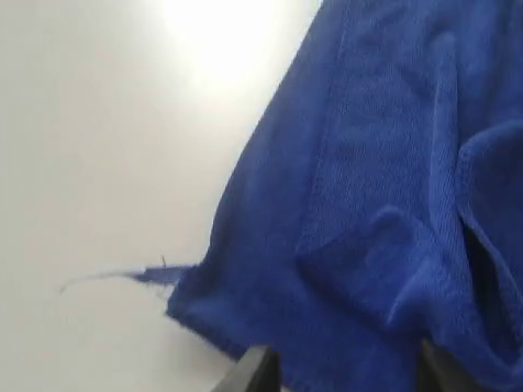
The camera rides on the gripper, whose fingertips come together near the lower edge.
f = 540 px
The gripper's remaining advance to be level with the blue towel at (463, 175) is 6.8 inches.
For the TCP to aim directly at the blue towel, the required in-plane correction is 2.4 inches to the right and 0.2 inches up.
